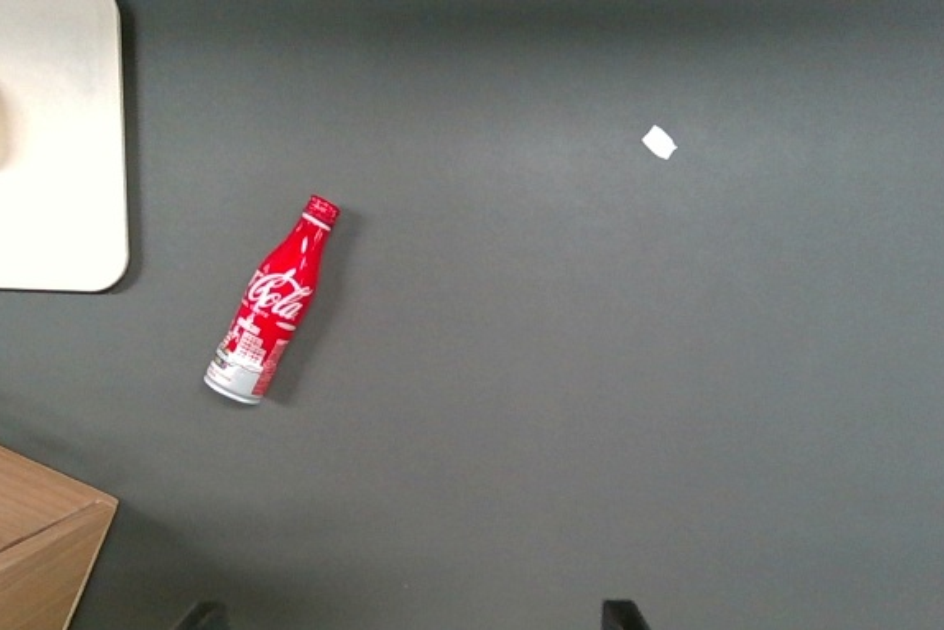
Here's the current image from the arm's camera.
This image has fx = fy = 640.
Which way should the bottle at (273, 303) slide to get closer to the centre of the photo, right or left?
Answer:
right
Swinging the camera right or left would put the bottle at (273, 303) farther from the centre of view. Which is it?
Answer:
right
If the robot was trying to centre the tray at (38, 181), did its aim overshoot to the left?
Answer:
no
